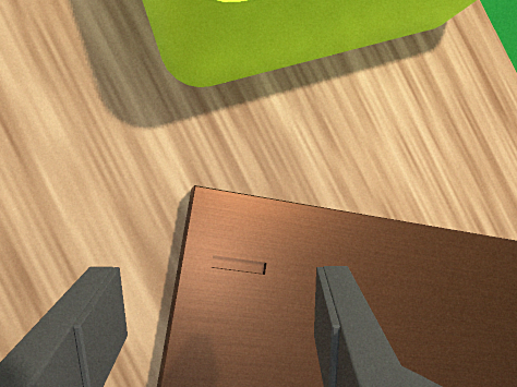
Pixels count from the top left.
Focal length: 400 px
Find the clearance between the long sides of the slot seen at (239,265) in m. ~0.005 m.
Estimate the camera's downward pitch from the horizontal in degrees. ~75 deg.
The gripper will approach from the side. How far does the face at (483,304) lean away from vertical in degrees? ~90 deg.
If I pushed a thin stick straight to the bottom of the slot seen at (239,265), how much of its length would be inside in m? ~0.004 m.
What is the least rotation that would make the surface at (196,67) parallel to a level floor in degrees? ~90 deg.
